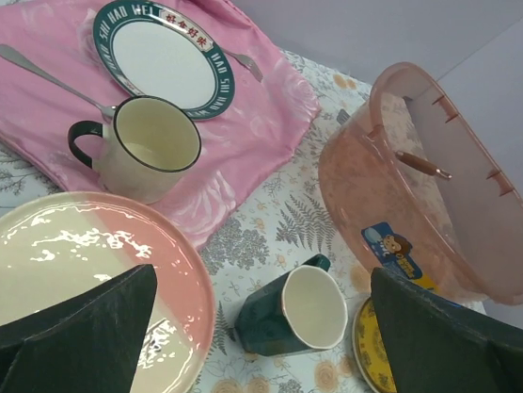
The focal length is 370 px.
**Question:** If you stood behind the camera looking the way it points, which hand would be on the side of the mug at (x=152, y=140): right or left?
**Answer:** Left

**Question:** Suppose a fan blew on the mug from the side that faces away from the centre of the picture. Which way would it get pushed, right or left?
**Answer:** Right

